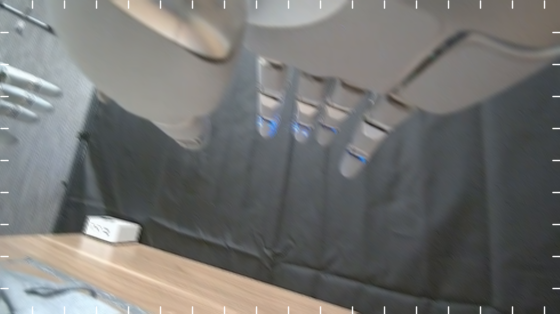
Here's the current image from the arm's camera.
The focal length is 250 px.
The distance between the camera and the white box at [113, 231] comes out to seventy-three centimetres.
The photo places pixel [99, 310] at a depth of twenty-nine centimetres.
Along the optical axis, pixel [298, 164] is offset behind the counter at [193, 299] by fifteen centimetres.
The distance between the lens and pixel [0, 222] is one hundred fifty-six centimetres.
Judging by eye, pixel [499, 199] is forty-two centimetres from the camera.
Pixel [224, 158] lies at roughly sixty-eight centimetres from the camera.
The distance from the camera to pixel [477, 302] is forty-one centimetres.
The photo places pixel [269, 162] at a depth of sixty-two centimetres.
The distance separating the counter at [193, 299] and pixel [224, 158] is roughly thirty-two centimetres.
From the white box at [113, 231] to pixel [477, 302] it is eighty-four centimetres.
